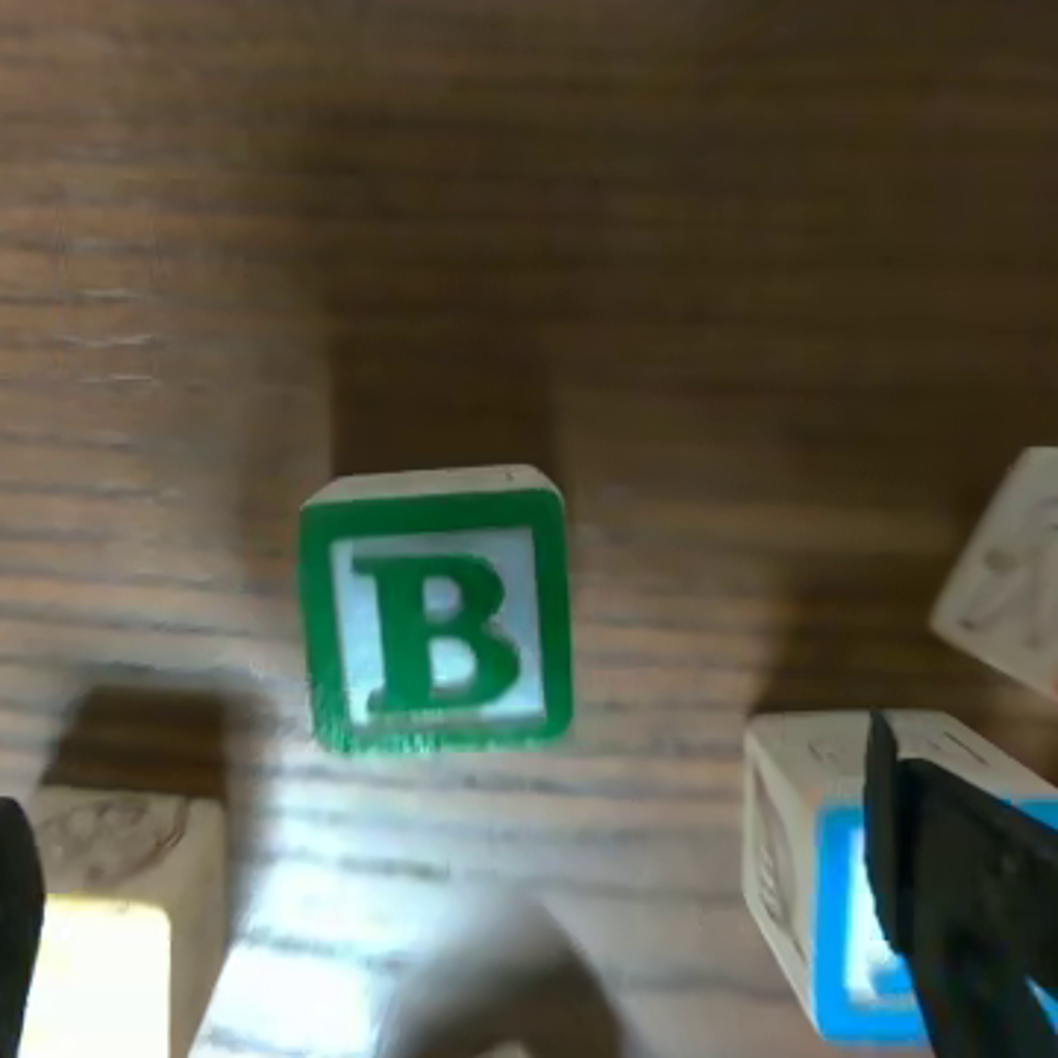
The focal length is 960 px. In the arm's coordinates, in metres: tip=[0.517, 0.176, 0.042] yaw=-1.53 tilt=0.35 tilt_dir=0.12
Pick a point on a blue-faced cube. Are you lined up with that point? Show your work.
Blue-faced cube: pixel (803, 853)
Going straight down, the gripper lands at: (447, 732)
Error right in the picture ≈ 0.045 m
Error up in the picture ≈ -0.006 m
Picture right, in the arm's axes = (cos(yaw), sin(yaw)) = (cos(-1.53), sin(-1.53)) = (0.041, -0.999)
Picture up, in the arm's axes = (-sin(yaw), cos(yaw)) = (0.999, 0.041)
Move = error right * picture right + error up * picture up = 0.045 * (0.041, -0.999) + (-0.006) * (0.999, 0.041) = (-0.004, -0.045) m
New position = tip + move = (0.517, 0.176) + (-0.004, -0.045) = (0.513, 0.131) m
Length of the move = sqrt((-0.004)^2 + (-0.045)^2) = 0.045 m
Lined up (within 0.02 m)? 0.045 >= 0.02, so no
